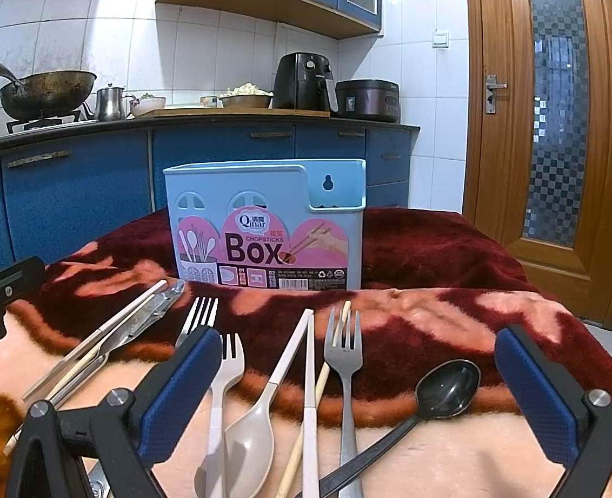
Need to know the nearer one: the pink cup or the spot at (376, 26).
not visible

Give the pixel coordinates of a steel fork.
(347, 402)

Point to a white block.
no white block visible

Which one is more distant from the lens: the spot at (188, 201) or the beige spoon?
spot at (188, 201)

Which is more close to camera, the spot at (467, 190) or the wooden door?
wooden door

